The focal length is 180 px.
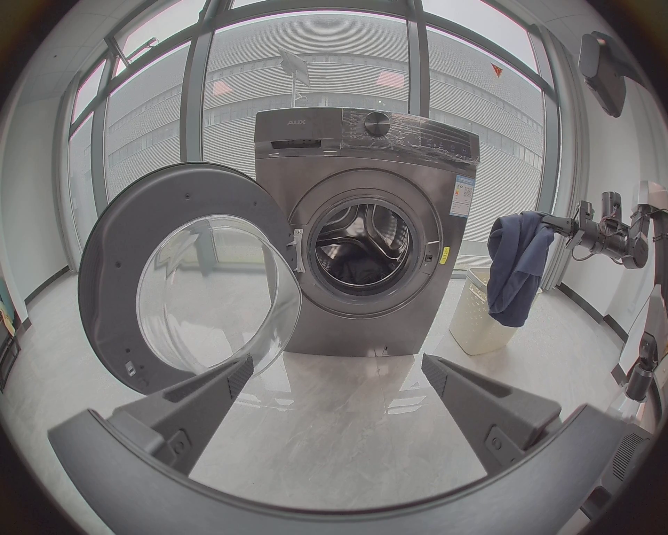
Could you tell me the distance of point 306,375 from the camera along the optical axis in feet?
2.06

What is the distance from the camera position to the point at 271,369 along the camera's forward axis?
2.082 ft

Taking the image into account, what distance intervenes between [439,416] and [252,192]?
0.86m

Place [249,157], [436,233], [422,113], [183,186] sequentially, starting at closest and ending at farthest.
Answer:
[183,186] < [436,233] < [422,113] < [249,157]

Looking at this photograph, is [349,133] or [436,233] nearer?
[349,133]

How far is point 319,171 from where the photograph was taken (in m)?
0.40

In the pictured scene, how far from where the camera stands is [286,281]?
1.193 feet

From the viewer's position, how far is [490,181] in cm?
105.8

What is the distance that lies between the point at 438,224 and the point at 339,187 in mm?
289

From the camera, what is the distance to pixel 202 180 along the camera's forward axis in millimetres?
212

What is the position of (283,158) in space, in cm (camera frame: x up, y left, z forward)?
(26.0, 12.0, 38.9)

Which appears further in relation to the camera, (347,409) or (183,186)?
(347,409)

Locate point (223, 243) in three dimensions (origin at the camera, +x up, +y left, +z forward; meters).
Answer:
(0.037, 0.176, 0.264)

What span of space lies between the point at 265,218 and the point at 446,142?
0.47 metres

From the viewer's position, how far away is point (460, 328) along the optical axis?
0.73 metres

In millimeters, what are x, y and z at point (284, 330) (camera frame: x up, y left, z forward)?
(-136, 104, 368)

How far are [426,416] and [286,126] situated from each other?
3.129 ft

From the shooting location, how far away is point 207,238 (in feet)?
0.79

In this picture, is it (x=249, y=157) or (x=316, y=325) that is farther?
(x=249, y=157)

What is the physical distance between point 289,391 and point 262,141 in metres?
0.78

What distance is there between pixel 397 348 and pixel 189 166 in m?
0.82

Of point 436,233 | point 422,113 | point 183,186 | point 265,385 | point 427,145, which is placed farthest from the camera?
point 422,113

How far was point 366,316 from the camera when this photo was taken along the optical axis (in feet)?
1.97
